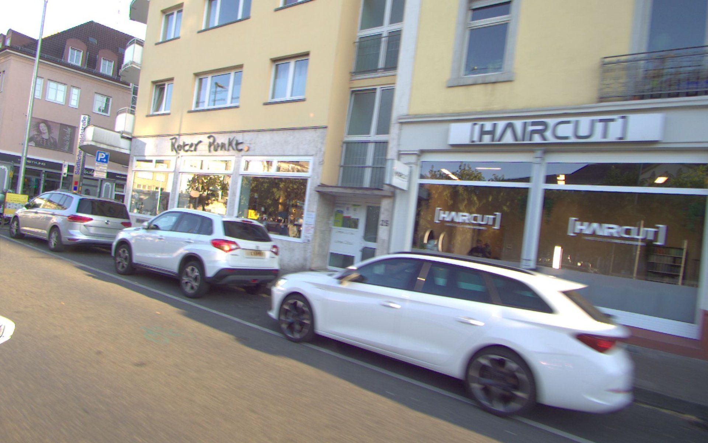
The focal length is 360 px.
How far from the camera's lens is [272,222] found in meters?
16.8

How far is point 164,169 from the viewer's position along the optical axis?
605 inches

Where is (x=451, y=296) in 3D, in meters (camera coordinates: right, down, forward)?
(1.07, 0.70, 4.02)

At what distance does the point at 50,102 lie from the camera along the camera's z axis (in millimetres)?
28284

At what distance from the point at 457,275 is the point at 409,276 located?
0.55 metres

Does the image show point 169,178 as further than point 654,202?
Yes

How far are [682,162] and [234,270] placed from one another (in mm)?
8575

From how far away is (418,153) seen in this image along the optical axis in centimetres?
940

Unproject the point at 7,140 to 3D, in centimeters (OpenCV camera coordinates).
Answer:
(-2577, -651, 2699)

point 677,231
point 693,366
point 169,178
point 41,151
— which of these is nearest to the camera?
point 693,366

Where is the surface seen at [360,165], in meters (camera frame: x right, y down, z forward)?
(0.15, -1.95, 11.21)

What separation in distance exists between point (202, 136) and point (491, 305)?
13.4m

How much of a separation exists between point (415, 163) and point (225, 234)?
16.6 feet

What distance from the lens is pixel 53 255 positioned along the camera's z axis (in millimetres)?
9296

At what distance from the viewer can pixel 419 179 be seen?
9.53 meters

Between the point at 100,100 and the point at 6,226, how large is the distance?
20782 millimetres

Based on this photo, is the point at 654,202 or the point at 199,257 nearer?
the point at 199,257

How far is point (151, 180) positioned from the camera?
57.2ft

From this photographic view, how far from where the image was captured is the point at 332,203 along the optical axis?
11.6 metres

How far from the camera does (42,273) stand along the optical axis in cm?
702

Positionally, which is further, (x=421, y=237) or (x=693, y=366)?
(x=421, y=237)

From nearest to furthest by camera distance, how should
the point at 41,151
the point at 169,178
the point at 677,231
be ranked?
the point at 677,231
the point at 169,178
the point at 41,151

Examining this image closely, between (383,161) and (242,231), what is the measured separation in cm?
519
